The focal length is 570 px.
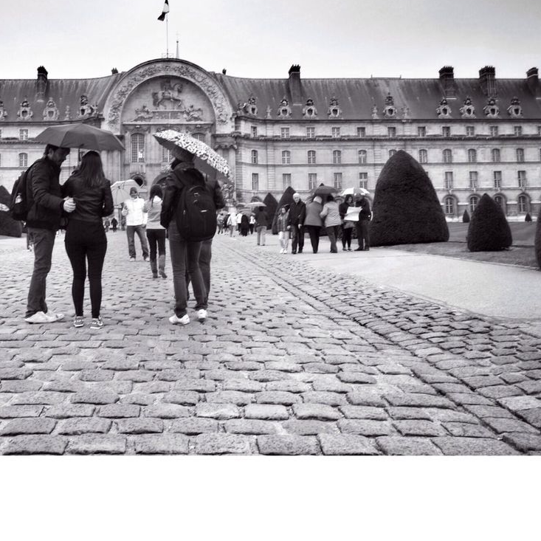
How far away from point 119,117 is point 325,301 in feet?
158

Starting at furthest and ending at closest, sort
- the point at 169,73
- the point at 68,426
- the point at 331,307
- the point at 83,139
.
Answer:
the point at 169,73 → the point at 331,307 → the point at 83,139 → the point at 68,426

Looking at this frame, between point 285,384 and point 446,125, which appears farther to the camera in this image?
point 446,125

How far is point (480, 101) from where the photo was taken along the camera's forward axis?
48.1ft

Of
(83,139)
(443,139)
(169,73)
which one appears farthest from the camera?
(169,73)

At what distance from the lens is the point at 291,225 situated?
58.9 feet

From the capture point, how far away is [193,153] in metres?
5.52

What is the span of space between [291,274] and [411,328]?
5678 millimetres

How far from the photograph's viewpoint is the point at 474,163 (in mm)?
29729

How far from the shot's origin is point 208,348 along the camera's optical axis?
4.87 m

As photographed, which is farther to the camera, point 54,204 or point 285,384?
point 54,204

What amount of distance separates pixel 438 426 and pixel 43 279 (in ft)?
13.4

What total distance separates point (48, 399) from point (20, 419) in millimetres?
317

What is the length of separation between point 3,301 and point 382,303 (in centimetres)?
466

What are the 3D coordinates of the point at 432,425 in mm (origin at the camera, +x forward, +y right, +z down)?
(3268, 859, 814)

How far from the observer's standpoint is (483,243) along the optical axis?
1316cm

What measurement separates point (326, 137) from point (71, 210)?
2079 inches

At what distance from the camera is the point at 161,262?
10837 mm

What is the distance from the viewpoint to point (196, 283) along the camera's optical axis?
6250 millimetres

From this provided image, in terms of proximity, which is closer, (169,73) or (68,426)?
(68,426)

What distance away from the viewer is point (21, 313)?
20.2 ft

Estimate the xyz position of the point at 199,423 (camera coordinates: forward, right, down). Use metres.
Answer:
(3.25, -0.39, 0.82)

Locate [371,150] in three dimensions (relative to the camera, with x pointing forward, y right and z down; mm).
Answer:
(54795, 9760, -11532)
